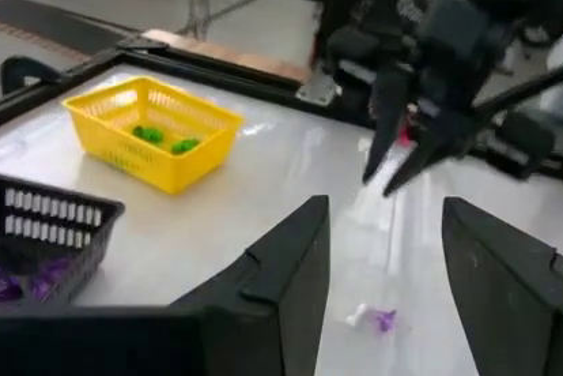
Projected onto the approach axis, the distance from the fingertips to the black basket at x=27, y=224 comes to 204 mm.
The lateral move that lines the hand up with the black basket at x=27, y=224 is 265 mm to the left.
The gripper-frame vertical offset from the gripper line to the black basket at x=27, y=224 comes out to 126 mm down.
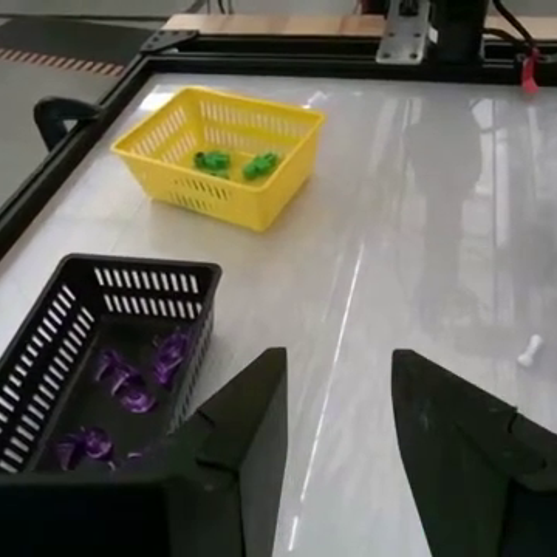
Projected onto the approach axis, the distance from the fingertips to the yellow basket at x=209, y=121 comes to 410 mm.
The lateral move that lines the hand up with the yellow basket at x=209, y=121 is 94 mm to the left.
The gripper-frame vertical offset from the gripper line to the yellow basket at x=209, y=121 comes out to 37 mm up.
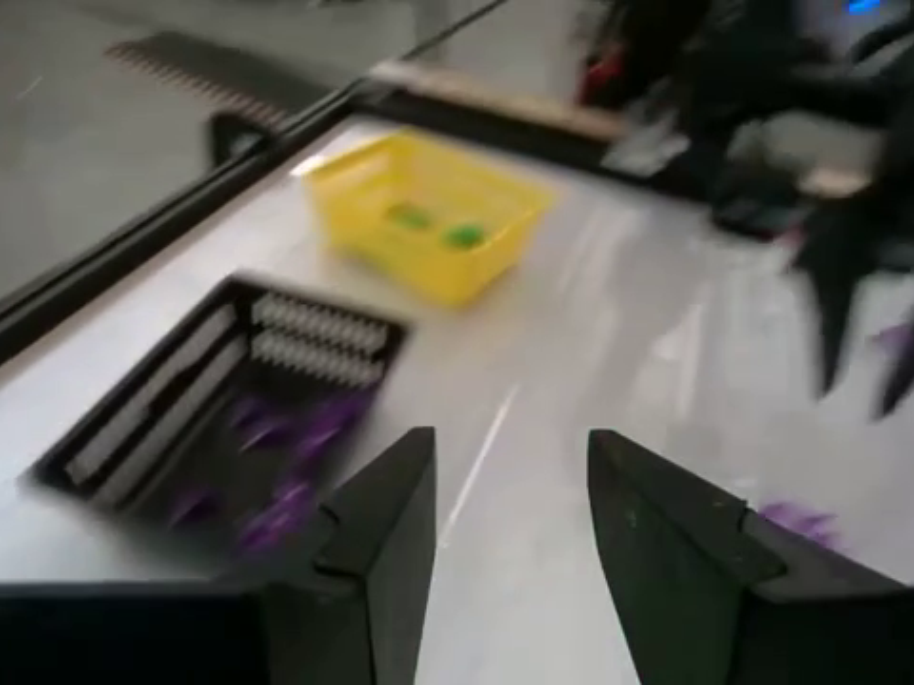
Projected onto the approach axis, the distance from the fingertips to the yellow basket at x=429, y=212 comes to 423 mm.
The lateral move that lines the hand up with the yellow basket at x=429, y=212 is 36 mm to the left.
